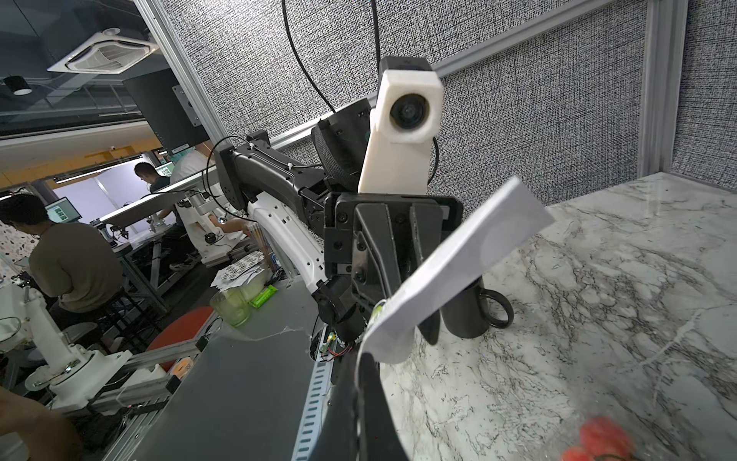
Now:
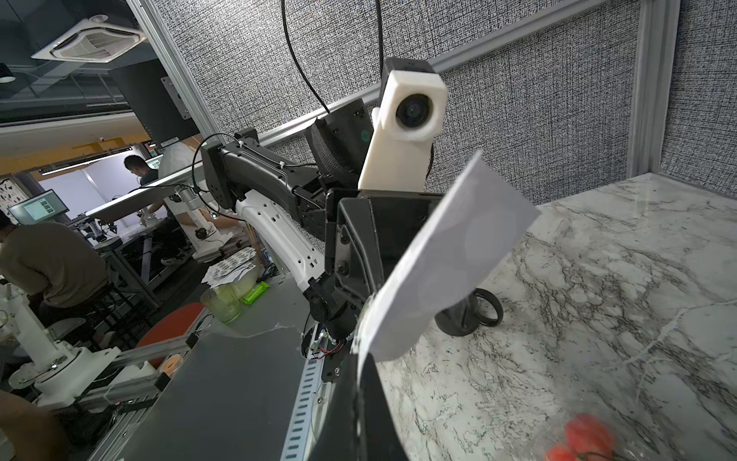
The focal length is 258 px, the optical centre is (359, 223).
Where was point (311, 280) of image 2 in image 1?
[319, 283]
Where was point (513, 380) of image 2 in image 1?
[525, 382]
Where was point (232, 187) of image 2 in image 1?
[244, 189]
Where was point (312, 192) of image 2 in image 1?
[318, 193]
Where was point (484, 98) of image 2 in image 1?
[490, 100]
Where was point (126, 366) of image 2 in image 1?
[137, 369]
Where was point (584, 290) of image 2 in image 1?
[596, 291]
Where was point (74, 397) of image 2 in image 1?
[87, 399]
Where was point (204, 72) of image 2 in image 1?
[214, 80]
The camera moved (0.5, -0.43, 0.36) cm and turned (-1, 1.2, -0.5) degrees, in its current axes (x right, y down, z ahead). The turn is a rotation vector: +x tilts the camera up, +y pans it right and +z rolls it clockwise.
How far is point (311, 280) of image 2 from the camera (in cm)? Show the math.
In image 1: (319, 283)
Lens distortion: small
Corrected for the turn = (319, 283) rotated by (1, -1.2, 0.5) degrees = (313, 278)
Parallax in x = 313 - 311 = 2 px, too small to triangulate
Estimated depth ≈ 46.7 cm
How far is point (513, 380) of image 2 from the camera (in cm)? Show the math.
In image 1: (525, 382)
Lens distortion: small, but non-square pixels can throw off triangulation
Estimated depth ≈ 37.2 cm
